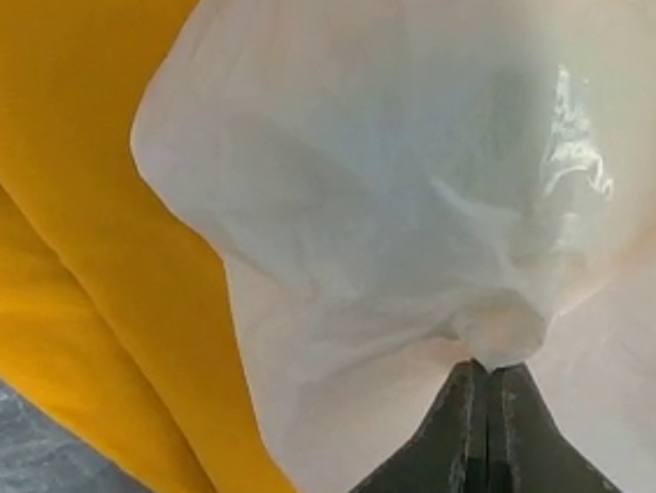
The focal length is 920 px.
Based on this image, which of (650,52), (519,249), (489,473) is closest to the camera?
(489,473)

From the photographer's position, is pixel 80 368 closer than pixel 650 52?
No

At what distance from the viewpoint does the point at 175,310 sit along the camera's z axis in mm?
192

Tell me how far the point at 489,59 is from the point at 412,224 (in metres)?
0.030

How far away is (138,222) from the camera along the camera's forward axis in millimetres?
179

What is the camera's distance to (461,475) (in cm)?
9.7

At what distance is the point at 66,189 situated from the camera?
0.170m

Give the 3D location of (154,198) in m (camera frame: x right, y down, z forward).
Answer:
(-0.031, -0.009, 0.178)

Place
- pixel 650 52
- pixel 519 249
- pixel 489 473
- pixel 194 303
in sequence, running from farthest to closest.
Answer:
pixel 194 303
pixel 650 52
pixel 519 249
pixel 489 473

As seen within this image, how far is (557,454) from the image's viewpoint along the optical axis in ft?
0.331

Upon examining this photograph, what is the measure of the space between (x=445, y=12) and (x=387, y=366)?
0.060 m

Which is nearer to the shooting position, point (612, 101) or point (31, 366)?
point (612, 101)

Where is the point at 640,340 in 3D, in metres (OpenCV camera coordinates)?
(0.072, 0.022, 0.201)

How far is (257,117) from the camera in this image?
0.475 ft

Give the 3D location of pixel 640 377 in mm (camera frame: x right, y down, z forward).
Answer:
(72, 31, 203)

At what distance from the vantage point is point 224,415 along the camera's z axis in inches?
8.23

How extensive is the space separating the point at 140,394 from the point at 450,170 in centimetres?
9.4

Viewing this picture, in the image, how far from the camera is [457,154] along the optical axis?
14.6 centimetres

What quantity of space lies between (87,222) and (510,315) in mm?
79

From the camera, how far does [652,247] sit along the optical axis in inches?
7.52

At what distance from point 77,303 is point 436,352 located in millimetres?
76

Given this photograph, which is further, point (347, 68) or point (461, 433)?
point (347, 68)
